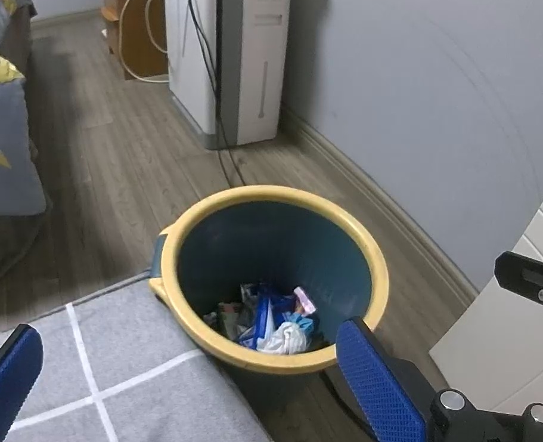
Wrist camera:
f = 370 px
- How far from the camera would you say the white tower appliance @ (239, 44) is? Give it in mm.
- 854 mm
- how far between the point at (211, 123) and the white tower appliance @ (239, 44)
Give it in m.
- 0.235 m
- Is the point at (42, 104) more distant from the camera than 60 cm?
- Yes
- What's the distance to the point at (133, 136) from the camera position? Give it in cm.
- 104.7 cm
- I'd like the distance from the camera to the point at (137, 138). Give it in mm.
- 1043 mm
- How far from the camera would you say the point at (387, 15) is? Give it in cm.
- 67.0 cm
